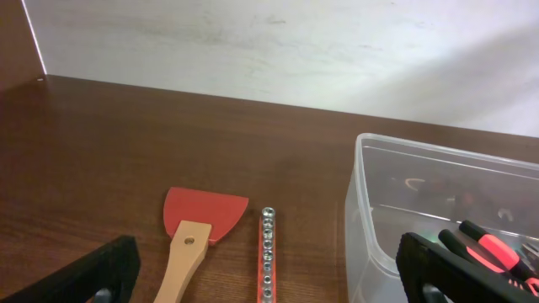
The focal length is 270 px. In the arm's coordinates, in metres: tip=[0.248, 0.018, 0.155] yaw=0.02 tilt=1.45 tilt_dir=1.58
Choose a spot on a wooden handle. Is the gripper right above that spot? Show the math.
Wooden handle: pixel (189, 240)
Going straight down, the gripper lands: below the image
Error right in the image ≈ -0.065 m
Error up in the image ≈ 0.120 m
Image right, in the arm's axes = (cos(yaw), sin(yaw)) = (cos(0.02), sin(0.02)) = (1.000, 0.020)
Image up, in the arm's axes = (-sin(yaw), cos(yaw)) = (-0.020, 1.000)
Move = error right × image right + error up × image up = -0.065 × (1.000, 0.020) + 0.120 × (-0.020, 1.000) = (-0.067, 0.119) m
Target = tip + move = (0.248, 0.018) + (-0.067, 0.119) = (0.181, 0.137) m
Distance to move = √((-0.067)² + 0.119²) = 0.137 m
Lined up (within 0.02 m)? 0.137 ≥ 0.02, so no
